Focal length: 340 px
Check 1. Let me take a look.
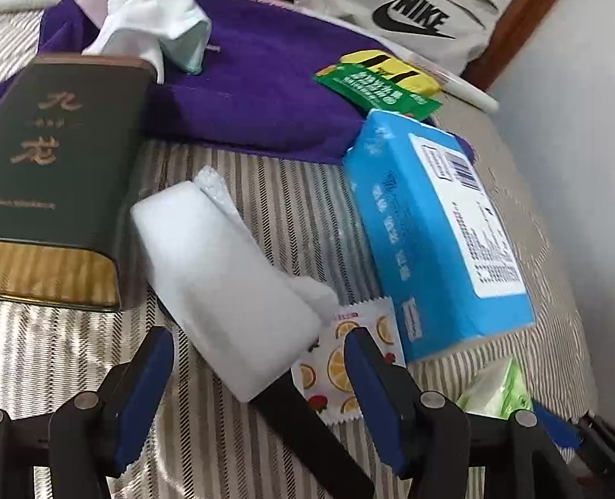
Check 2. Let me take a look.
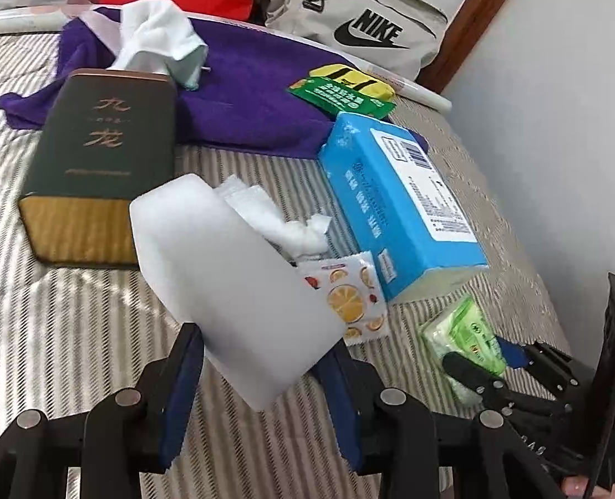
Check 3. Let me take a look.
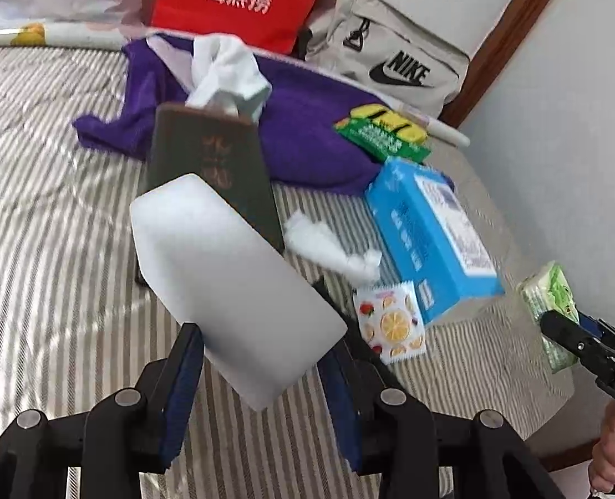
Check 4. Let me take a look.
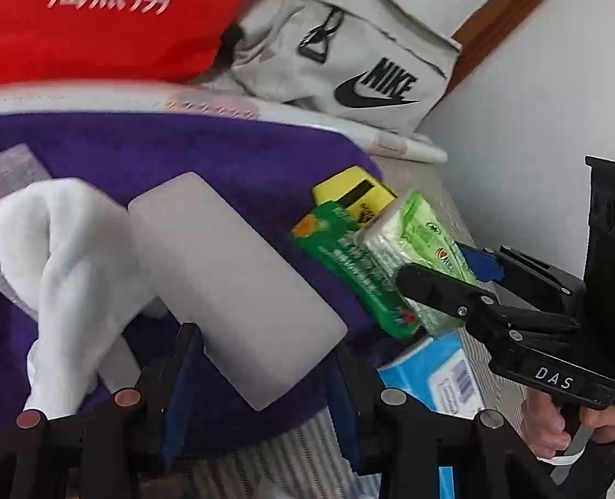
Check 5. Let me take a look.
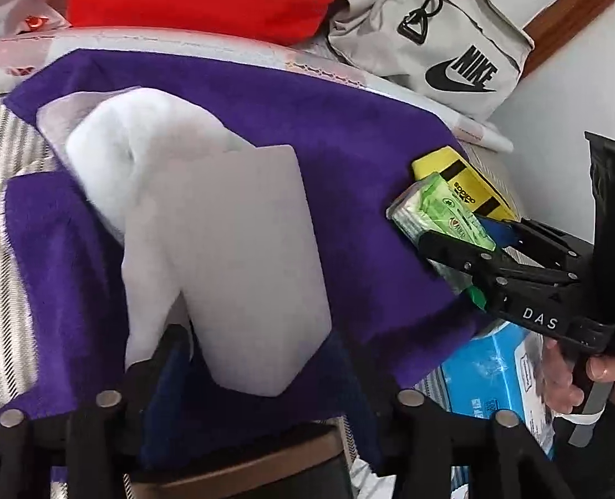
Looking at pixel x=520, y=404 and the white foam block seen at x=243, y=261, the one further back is pixel x=520, y=404.
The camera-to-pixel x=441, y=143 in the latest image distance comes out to 0.322 m.
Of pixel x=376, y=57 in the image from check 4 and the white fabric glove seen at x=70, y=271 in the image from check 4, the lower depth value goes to the white fabric glove seen at x=70, y=271 in the image from check 4.
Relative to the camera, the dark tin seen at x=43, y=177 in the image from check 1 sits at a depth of 0.091 m.
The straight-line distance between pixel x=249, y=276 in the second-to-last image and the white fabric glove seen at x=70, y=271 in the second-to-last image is 0.068 m.
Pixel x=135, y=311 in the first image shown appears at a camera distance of 0.145 m.
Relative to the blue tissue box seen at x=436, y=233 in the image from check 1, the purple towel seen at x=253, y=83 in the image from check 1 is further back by 0.091 m.
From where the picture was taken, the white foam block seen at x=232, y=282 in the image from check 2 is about 0.102 m away.
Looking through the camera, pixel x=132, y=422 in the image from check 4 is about 0.062 m away.
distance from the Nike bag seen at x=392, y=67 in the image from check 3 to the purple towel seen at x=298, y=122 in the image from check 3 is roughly 0.255 m
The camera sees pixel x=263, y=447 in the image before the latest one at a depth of 0.182 m.
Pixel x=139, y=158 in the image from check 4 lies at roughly 0.212 m from the camera.
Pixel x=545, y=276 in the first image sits 0.342 m from the camera.
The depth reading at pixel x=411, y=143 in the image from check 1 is 0.205 m.
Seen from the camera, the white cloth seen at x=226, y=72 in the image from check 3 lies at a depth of 0.276 m.
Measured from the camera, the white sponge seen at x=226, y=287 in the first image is 0.122 m away.
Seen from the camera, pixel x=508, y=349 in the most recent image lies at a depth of 0.202 m.
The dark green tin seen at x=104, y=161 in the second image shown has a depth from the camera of 0.135 m.
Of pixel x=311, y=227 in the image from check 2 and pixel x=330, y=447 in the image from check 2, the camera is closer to pixel x=330, y=447 in the image from check 2.
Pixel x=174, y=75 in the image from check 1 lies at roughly 0.227 m from the camera.
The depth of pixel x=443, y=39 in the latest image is 0.295 m.
